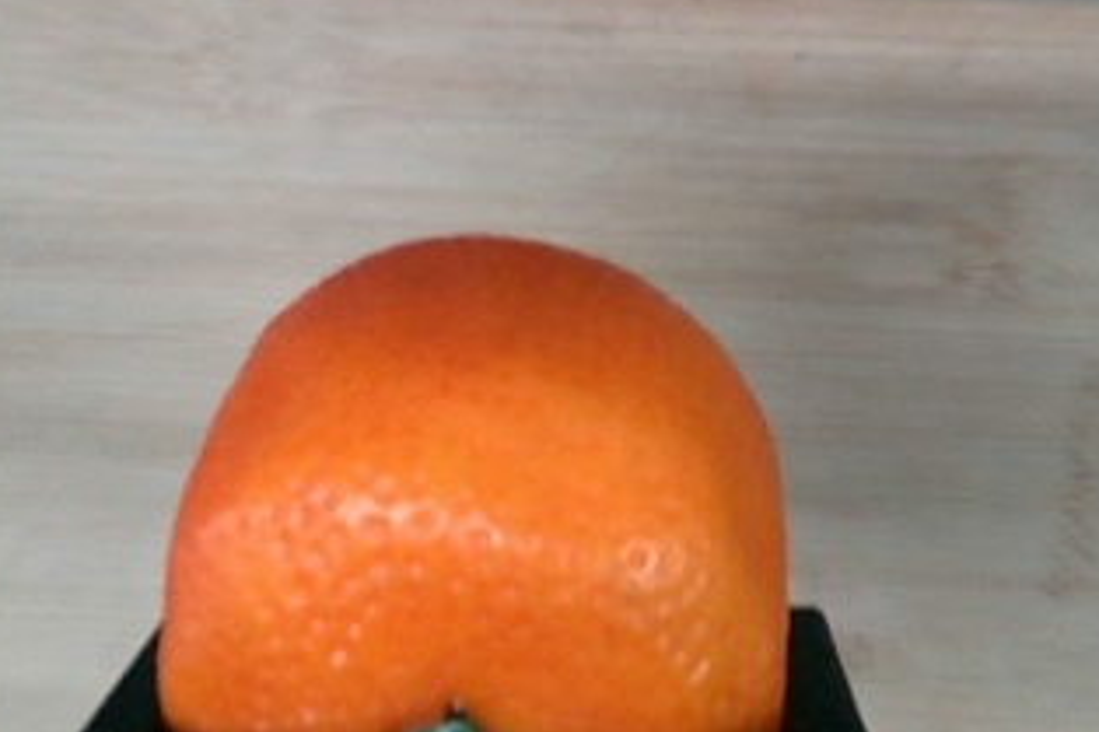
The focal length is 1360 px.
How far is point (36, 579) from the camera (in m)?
0.369
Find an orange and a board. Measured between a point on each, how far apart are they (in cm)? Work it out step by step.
Orange: at (477, 579), depth ≈ 12.2 cm
Board: at (995, 243), depth ≈ 31.7 cm
Offset across the image ≈ 10.9 cm
Depth offset = 31.7 - 12.2 = 19.5 cm
Distance = √(offset across the image² + depth offset²) = √(10.9² + 19.5²) = 22.3 cm
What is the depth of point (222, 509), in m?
0.129
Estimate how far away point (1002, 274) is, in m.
0.319
